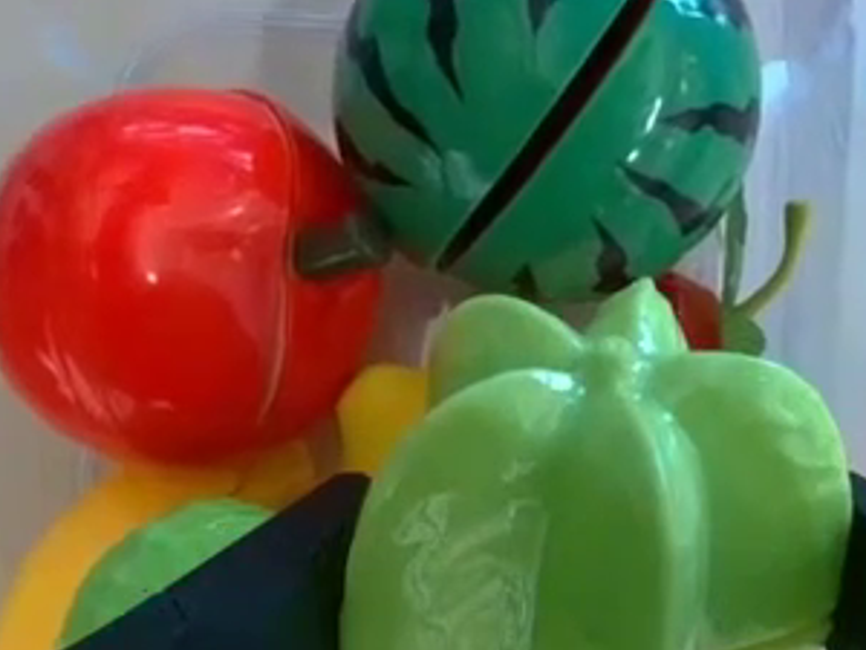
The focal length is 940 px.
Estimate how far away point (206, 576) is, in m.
0.077
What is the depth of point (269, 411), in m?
0.141
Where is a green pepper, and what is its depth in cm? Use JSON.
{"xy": [598, 564], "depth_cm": 8.2}
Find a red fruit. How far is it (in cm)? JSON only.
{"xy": [148, 267], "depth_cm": 13.3}
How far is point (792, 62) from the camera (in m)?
0.194
